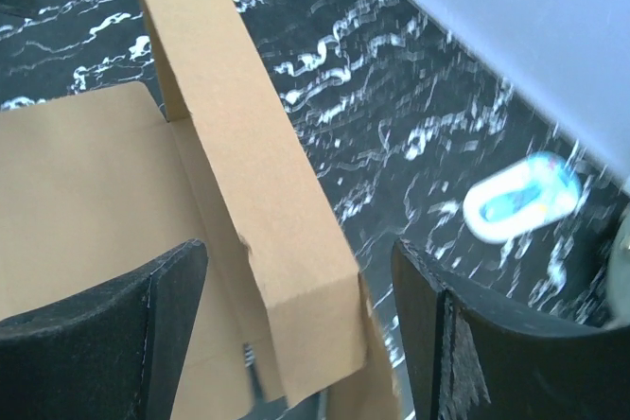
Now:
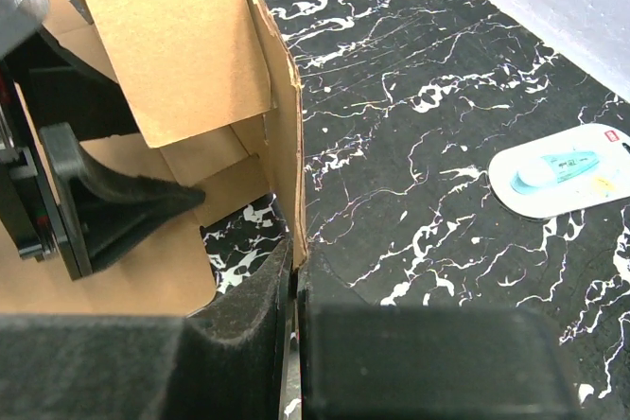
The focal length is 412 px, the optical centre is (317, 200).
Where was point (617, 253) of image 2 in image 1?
[550, 265]
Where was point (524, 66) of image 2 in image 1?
[486, 109]
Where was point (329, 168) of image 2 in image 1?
[347, 216]
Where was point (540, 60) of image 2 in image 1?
[498, 101]
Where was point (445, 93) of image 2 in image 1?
[427, 140]
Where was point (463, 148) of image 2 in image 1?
[444, 189]
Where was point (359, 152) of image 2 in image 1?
[367, 200]
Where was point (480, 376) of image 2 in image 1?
on the gripper
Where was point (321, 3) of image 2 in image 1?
[321, 56]
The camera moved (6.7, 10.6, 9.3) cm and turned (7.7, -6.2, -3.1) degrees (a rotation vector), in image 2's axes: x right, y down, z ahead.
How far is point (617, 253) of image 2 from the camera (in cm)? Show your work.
In image 1: (550, 265)
Lens distortion: small
Corrected for the turn = (550, 265) rotated by (-7.7, 6.2, 3.1) degrees = (617, 346)
Disparity in y = 346 - 253 = 93 px
Pixels from centre = 346 - 200 = 146 px
Depth = (focal length * move down - pixels from centre * move ahead) / disparity = (412 * 10.6 - 146 * 9.3) / 93 = (4367.2 - 1357.8) / 93 = 3009.4 / 93 = 32.4 cm
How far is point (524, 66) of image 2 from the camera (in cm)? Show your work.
In image 1: (486, 109)
Lens distortion: small
Corrected for the turn = (486, 109) rotated by (-7.7, 6.2, 3.1) degrees = (540, 173)
Disparity in y = 173 - 66 = 107 px
Pixels from centre = 173 - 200 = -27 px
Depth = (focal length * move down - pixels from centre * move ahead) / disparity = (412 * 10.6 - (-27) * 9.3) / 107 = (4367.2 - (-251.1)) / 107 = 4618.3 / 107 = 43.2 cm
